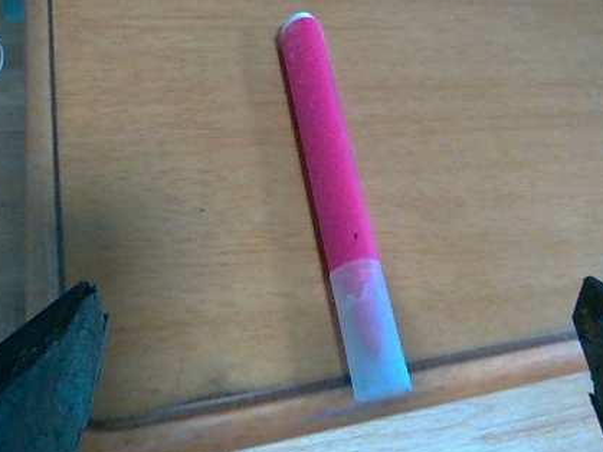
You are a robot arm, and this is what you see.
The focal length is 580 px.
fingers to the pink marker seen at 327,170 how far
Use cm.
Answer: 7.9
